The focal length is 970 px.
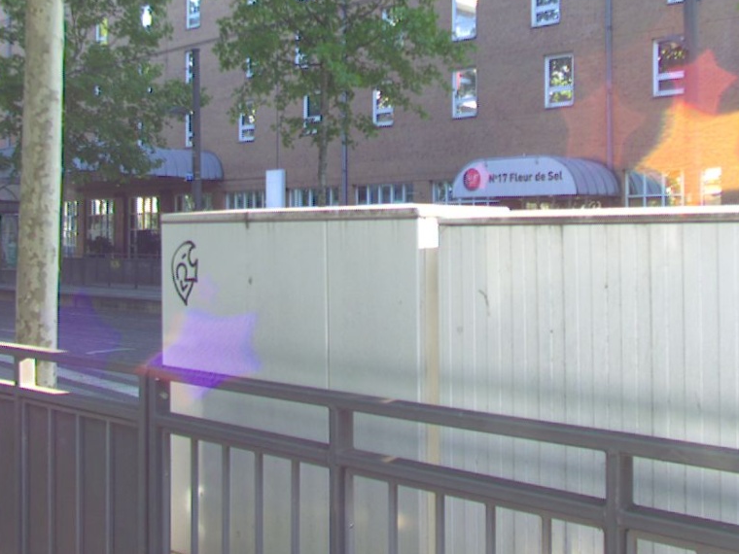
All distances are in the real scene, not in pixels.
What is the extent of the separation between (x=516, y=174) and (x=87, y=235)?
29.1m

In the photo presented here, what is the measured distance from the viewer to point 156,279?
2.98 meters

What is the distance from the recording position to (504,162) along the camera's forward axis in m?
30.4

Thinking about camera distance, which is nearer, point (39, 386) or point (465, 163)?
point (39, 386)

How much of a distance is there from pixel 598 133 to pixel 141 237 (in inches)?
920

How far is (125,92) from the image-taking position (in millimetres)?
27645

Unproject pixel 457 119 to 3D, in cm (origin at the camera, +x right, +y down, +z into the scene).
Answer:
(318, -561, 3516)

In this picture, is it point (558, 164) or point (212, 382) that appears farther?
point (558, 164)

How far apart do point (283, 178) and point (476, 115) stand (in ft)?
33.0

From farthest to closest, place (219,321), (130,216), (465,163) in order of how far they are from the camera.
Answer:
(130,216) > (465,163) > (219,321)

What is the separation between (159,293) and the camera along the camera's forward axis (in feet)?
10.0

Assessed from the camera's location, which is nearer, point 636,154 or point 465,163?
point 636,154

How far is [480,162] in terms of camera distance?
30.9m

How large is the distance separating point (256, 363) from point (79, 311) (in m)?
11.7

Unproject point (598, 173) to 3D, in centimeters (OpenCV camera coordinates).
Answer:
(705, -313, 3018)

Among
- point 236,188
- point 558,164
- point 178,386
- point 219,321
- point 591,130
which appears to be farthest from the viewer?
point 236,188

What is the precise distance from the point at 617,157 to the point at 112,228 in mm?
28570

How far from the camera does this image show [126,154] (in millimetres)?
28988

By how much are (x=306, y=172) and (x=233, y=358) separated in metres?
27.1

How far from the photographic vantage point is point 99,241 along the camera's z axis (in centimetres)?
5075

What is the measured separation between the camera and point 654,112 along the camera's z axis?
30.1m

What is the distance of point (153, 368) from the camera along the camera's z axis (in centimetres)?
1225

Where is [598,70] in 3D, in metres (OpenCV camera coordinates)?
(7.34, -6.48, 31.22)
